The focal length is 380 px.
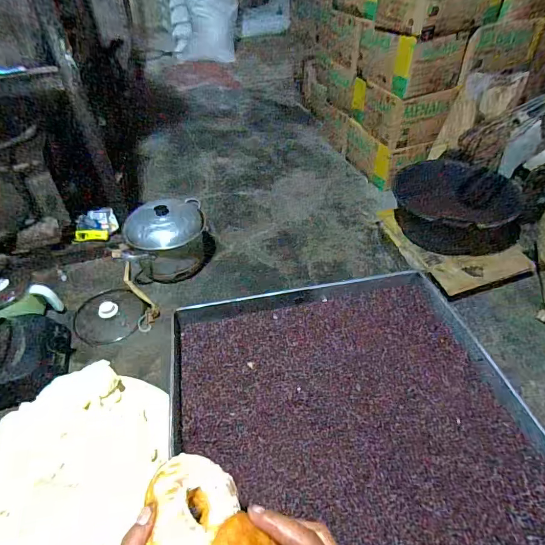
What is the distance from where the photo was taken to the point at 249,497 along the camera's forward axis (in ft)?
1.462

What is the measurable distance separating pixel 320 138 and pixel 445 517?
200.4 centimetres

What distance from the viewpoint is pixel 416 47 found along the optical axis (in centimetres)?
128.9

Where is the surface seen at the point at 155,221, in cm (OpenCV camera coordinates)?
(-37.3, -16.3, 119.1)

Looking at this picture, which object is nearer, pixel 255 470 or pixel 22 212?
pixel 255 470

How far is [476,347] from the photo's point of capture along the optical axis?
0.587 meters

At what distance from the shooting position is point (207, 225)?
4.993ft

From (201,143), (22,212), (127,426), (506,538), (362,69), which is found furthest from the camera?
(201,143)

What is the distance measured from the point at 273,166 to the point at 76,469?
62.00 inches

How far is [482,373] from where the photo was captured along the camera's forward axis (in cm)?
56.4

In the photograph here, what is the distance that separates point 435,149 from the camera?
149.5 cm

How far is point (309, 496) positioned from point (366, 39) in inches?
64.25

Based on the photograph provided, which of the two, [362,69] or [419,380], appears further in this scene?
[362,69]

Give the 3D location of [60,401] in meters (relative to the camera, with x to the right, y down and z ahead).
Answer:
(-0.291, 0.176, 0.515)

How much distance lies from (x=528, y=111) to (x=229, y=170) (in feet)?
4.005

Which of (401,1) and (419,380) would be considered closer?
(419,380)

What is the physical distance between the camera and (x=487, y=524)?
17.10 inches

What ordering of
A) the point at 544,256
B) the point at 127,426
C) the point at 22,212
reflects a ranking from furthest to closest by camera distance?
the point at 22,212 → the point at 544,256 → the point at 127,426

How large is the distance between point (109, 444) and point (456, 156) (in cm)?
127.8

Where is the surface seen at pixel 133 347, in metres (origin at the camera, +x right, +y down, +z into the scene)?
(-0.412, 0.223, 1.108)

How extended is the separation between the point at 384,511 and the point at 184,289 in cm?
95.1

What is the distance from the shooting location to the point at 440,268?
1.237 m

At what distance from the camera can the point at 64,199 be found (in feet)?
4.421
